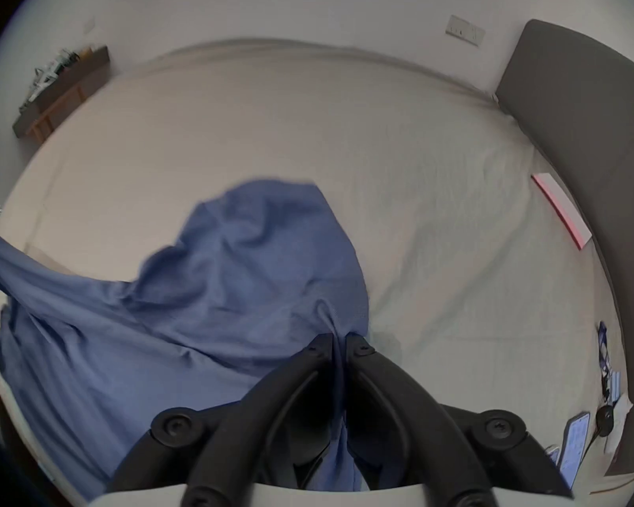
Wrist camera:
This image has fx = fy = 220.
- camera distance difference the spot at (510,93) vs the spot at (459,162): 23.2 centimeters
- camera distance difference the spot at (332,108) vs the spot at (399,163): 6.6 centimeters
- camera distance difference the spot at (360,201) vs the spot at (444,273): 3.7 centimeters
- depth of the spot at (503,277): 20.6 centimeters
